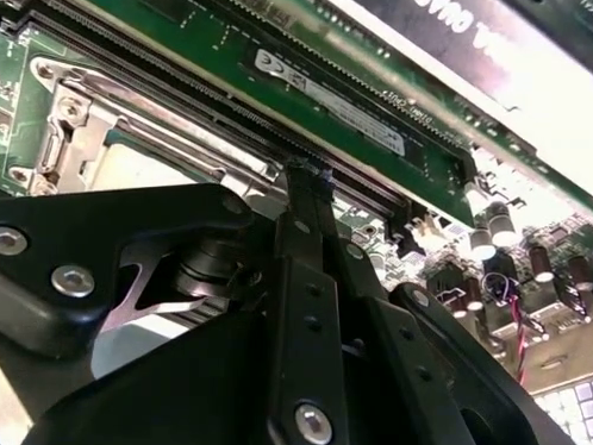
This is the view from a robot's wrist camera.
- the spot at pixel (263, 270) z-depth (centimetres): 10
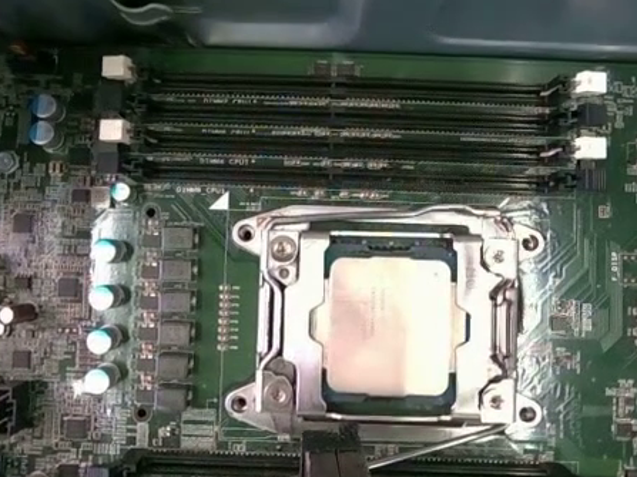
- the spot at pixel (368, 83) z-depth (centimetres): 19
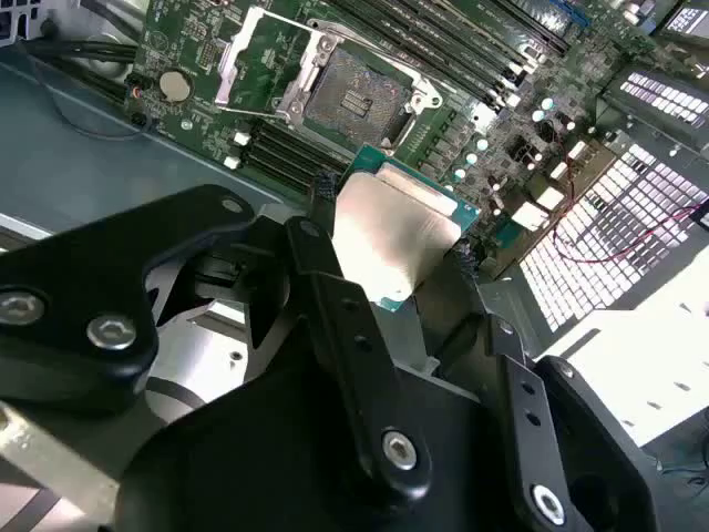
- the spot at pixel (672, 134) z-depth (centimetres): 23
